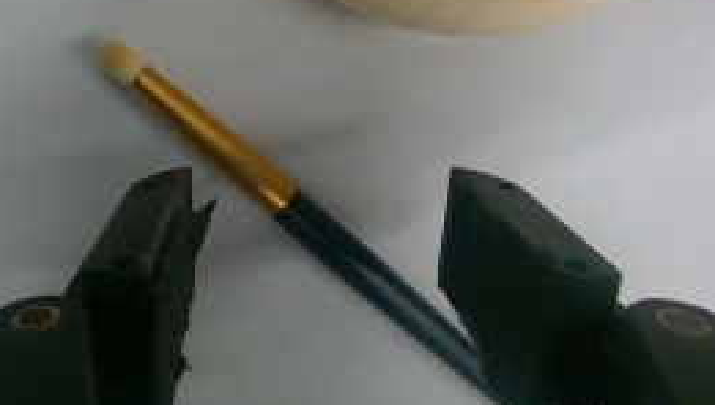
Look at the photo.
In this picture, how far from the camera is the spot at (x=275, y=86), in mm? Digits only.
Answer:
117
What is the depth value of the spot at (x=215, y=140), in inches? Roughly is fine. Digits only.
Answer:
4
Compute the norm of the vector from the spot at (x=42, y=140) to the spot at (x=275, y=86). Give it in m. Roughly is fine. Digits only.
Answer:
0.05
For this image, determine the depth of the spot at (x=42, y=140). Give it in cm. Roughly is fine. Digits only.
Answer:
10
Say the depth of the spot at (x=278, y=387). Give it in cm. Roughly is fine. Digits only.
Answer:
12
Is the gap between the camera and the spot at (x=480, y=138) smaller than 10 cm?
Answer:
No
